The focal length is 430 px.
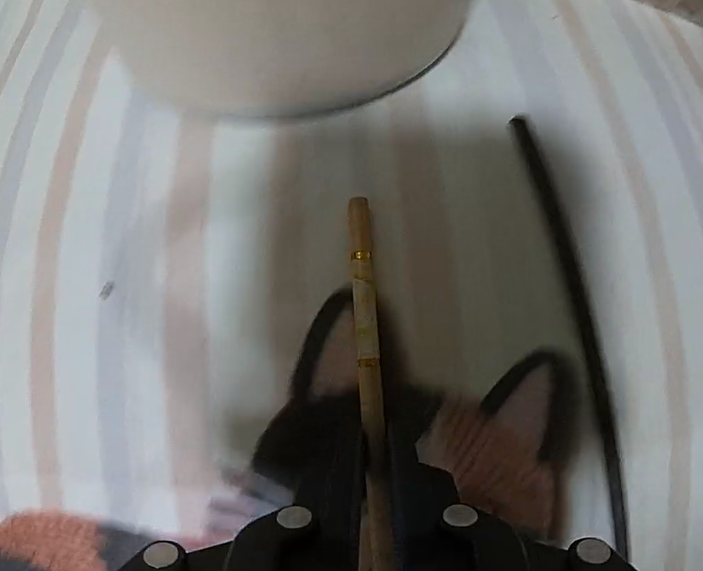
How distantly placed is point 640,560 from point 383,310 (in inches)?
5.55

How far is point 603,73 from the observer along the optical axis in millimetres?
161

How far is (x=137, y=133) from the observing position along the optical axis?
15.3 centimetres

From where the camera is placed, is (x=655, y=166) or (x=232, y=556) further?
(x=655, y=166)

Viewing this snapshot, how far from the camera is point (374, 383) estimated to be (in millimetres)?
129

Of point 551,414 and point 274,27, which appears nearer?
point 274,27

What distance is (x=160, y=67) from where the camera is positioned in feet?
0.38

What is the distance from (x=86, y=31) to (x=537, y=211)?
0.24 m

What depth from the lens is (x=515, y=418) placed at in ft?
0.42

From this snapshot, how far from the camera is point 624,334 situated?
133mm

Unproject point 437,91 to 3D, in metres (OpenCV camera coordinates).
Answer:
(0.033, -0.077, 0.155)

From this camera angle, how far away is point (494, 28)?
0.17m

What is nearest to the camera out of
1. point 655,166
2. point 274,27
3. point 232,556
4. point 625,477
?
point 232,556

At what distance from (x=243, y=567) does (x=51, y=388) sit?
119 mm

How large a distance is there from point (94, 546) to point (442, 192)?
18.1 centimetres

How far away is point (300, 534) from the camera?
68 mm

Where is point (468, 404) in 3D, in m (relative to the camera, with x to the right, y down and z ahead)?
(0.037, 0.037, 0.129)

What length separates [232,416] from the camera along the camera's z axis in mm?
128

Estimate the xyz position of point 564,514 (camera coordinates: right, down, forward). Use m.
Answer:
(0.072, 0.077, 0.119)

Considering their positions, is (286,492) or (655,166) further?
(655,166)

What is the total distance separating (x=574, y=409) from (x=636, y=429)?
30 millimetres

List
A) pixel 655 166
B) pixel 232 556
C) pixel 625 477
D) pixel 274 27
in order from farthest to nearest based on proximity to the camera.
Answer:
1. pixel 655 166
2. pixel 625 477
3. pixel 274 27
4. pixel 232 556

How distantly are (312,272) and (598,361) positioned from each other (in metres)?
0.10
